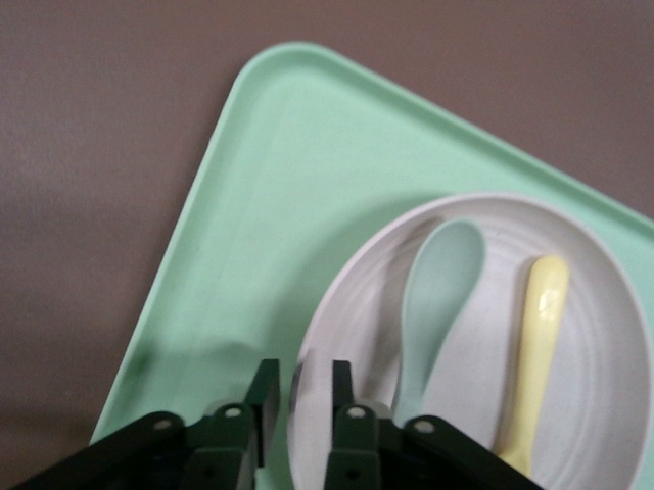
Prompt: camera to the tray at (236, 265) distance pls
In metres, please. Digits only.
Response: 0.176

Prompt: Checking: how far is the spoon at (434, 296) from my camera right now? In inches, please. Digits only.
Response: 7.1

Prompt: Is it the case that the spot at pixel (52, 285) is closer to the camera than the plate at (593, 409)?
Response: yes

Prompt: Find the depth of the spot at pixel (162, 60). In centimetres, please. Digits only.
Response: 17.1

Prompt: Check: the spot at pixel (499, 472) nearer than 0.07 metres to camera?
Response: no

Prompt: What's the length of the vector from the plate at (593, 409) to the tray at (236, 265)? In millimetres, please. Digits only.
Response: 202

